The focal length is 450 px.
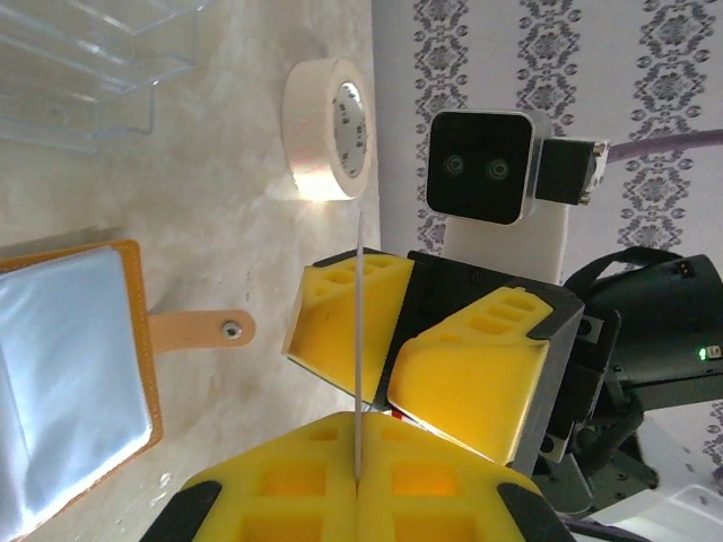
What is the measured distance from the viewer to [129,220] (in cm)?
20.9

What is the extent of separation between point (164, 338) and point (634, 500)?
0.911 ft

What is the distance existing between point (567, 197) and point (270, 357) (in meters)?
0.244

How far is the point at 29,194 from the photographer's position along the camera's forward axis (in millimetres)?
165

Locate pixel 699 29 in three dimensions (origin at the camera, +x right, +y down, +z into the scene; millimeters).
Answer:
(385, -272, 490)

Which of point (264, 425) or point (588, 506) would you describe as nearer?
point (588, 506)

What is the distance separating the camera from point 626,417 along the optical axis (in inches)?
9.04

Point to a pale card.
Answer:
(358, 339)

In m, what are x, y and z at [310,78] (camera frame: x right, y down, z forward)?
(-0.034, -0.151, 0.341)

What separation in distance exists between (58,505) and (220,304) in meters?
0.134

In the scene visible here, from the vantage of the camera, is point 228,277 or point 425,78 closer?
point 228,277

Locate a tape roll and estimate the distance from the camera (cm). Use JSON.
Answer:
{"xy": [330, 128], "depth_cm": 33.9}

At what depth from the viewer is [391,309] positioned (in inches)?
6.34

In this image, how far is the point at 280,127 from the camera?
1.109ft

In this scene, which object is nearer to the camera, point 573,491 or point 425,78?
point 573,491

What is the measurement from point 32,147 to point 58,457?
0.389 feet

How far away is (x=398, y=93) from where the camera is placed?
61.4 cm

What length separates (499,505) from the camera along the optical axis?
5.8 centimetres

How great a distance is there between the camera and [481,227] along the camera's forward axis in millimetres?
185
